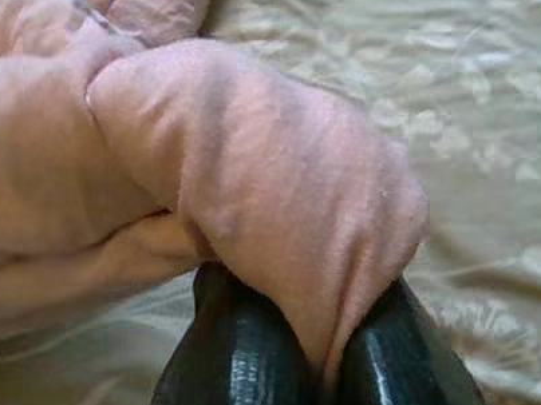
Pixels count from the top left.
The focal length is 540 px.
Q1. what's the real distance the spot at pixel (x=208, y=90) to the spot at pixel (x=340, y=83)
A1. roughly 32.8 centimetres

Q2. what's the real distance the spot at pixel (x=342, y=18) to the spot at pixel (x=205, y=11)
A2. roughly 10.6 centimetres

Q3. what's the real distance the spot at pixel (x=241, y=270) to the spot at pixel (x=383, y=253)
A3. roughly 1.7 centimetres

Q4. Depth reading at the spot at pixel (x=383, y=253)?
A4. roughly 6.2 centimetres

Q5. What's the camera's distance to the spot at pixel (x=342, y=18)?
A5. roughly 42.0 centimetres

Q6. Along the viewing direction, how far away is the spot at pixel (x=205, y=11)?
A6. roughly 40.4 centimetres

